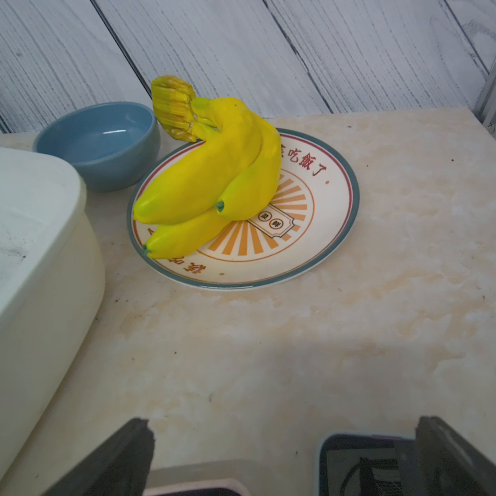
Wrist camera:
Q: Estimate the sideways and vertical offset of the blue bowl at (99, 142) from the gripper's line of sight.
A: Shift 0.217 metres left and 0.058 metres up.
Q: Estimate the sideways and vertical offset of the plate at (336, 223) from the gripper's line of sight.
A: Shift 0.040 metres right and 0.012 metres up.
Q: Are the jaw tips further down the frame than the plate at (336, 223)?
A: Yes.
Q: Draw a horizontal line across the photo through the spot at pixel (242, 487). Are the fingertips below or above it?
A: The fingertips appear above the spot at pixel (242, 487) in the photo.
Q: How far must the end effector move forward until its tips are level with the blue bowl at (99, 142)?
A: 0.279 metres in the pointing direction.
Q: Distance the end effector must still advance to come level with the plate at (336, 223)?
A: 0.152 metres.
